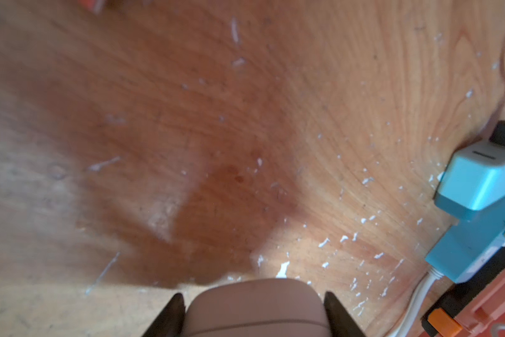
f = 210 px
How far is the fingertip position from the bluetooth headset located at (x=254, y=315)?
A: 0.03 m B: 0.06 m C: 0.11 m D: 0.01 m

A

